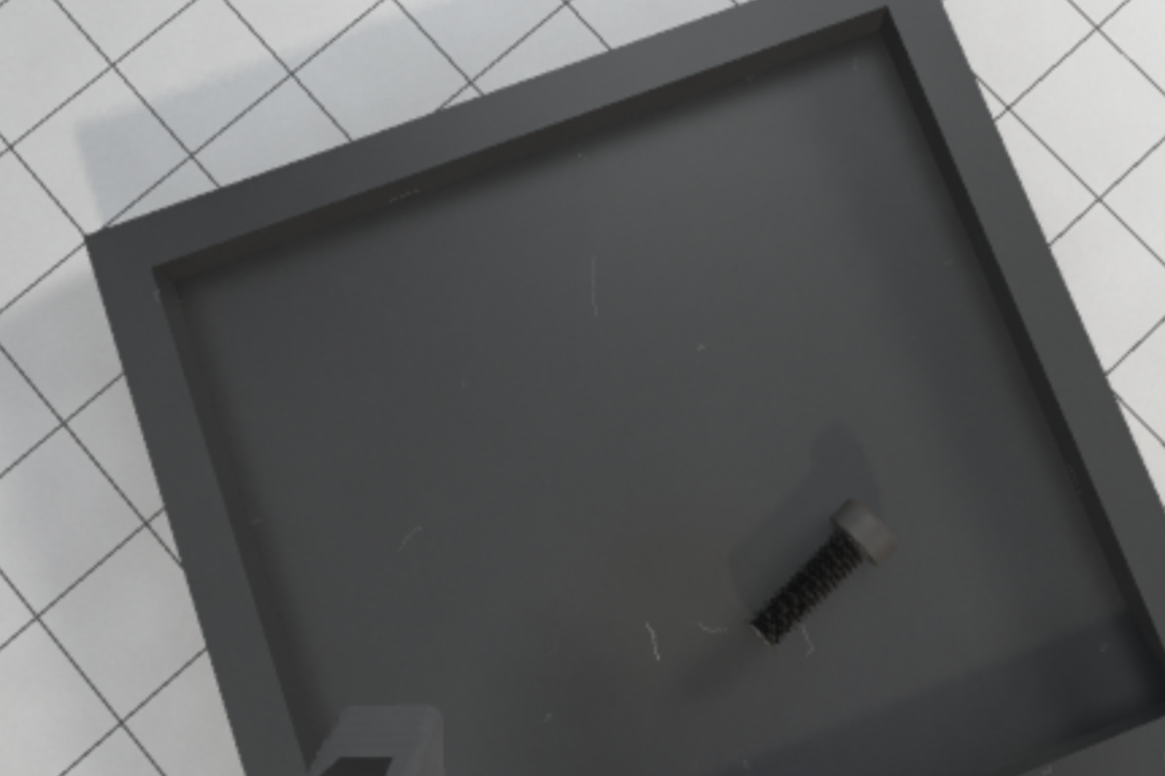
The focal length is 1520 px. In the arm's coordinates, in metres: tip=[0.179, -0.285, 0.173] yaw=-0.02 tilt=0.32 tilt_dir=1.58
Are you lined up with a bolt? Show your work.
Bolt: pixel (825, 571)
Going straight down, the gripper lands at: (850, 696)
Gap right in the picture ~ -0.003 m
Gap up in the picture ~ 0.017 m
Picture right, in the arm's axes = (cos(yaw), sin(yaw)) = (cos(-0.02), sin(-0.02)) = (1.000, -0.020)
Picture up, in the arm's axes = (-sin(yaw), cos(yaw)) = (0.020, 1.000)
Move = gap right * picture right + gap up * picture up = -0.003 * (1.000, -0.020) + 0.017 * (0.020, 1.000) = (-0.003, 0.017) m
Target = tip + move = (0.179, -0.285) + (-0.003, 0.017) = (0.176, -0.268) m
Distance to move = sqrt((-0.003)**2 + 0.017**2) = 0.017 m
Lined up (within 0.02 m)? 0.017 < 0.02, so yes
